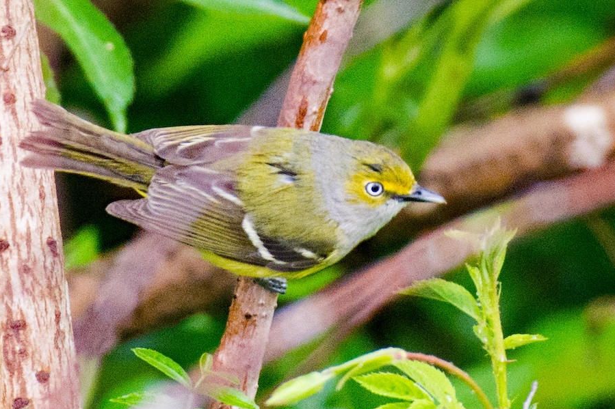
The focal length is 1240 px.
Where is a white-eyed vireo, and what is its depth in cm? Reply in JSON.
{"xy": [237, 189], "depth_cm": 34.3}
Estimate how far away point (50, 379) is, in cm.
24.3
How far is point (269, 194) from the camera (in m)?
0.347
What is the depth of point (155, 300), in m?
0.403
